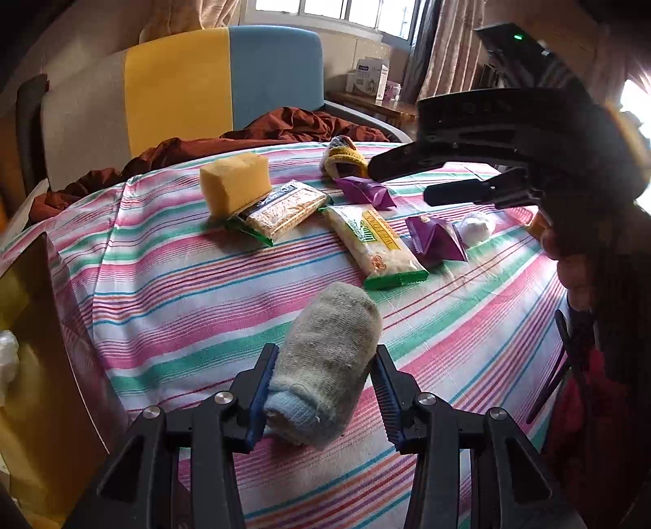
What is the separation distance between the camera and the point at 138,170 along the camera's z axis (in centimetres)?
29.8

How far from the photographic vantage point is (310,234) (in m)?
0.232

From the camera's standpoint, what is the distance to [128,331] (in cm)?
14.2

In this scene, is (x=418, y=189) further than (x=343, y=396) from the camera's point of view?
Yes

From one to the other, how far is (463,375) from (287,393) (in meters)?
0.133

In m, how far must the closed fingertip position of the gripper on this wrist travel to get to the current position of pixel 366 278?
0.076

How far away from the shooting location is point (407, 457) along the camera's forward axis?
0.365 feet

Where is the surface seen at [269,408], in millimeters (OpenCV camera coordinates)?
(-19, 44, 79)

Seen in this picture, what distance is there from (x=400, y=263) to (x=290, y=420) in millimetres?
153

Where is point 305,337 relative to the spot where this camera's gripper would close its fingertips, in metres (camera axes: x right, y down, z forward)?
(-0.007, -0.013, -0.029)

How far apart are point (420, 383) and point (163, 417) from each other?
0.144 metres

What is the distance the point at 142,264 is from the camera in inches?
7.34

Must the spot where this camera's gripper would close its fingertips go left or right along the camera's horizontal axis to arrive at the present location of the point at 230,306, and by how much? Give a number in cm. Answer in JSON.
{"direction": "left", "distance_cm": 6.5}

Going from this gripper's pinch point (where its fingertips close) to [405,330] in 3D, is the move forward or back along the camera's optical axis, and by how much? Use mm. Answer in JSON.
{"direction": "forward", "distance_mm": 42}

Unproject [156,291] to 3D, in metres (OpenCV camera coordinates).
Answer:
(-0.132, 0.005, 0.165)

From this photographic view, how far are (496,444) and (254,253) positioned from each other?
204mm

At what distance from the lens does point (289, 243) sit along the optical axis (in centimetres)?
21.9

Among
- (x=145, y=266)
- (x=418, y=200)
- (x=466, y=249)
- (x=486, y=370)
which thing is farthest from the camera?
(x=418, y=200)

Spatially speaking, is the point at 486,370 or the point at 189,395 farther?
the point at 486,370

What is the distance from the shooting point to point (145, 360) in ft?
0.426

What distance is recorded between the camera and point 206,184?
0.201 metres

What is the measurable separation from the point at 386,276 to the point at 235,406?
14.9 cm

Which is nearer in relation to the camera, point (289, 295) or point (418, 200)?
point (289, 295)

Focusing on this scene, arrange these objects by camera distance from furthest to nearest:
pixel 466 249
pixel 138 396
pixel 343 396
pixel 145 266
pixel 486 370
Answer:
pixel 466 249
pixel 145 266
pixel 486 370
pixel 138 396
pixel 343 396

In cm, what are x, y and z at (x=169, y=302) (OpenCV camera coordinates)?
(-11.4, 1.3, 16.0)

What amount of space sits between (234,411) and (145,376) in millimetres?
104

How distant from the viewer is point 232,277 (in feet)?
0.607
